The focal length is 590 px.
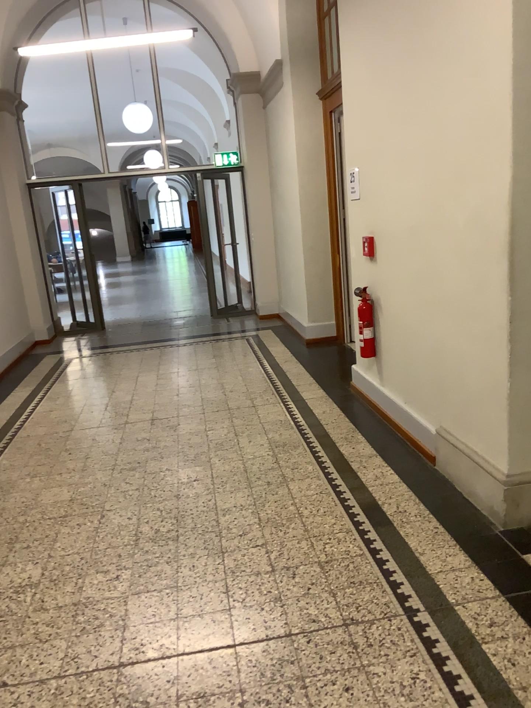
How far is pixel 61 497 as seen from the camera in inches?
131

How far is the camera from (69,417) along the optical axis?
4676 mm

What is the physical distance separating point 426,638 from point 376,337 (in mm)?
2457

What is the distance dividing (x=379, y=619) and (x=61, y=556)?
1488 millimetres

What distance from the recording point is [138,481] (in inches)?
136

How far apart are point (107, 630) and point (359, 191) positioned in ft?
10.6

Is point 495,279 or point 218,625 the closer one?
point 218,625

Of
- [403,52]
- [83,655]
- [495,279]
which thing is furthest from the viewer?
[403,52]

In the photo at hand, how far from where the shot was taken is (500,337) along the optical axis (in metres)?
2.48

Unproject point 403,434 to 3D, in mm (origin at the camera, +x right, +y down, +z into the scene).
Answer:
(875, 525, 3746)

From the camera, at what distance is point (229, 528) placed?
2.85m

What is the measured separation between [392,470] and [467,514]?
595 mm

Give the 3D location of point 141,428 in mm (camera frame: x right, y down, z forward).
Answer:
(-925, 566, 4328)

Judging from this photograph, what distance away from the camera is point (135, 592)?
2416 millimetres

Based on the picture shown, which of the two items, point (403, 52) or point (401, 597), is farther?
point (403, 52)

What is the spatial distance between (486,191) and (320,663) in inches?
76.4

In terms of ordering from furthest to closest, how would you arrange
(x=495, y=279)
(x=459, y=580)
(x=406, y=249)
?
(x=406, y=249) → (x=495, y=279) → (x=459, y=580)

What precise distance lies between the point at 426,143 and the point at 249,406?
2402mm

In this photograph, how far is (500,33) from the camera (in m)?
2.25

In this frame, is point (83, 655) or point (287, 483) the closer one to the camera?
point (83, 655)

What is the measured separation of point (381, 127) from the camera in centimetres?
359

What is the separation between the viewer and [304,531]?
2.76 m

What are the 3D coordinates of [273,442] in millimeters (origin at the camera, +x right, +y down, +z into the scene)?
(48, 599, 3883)
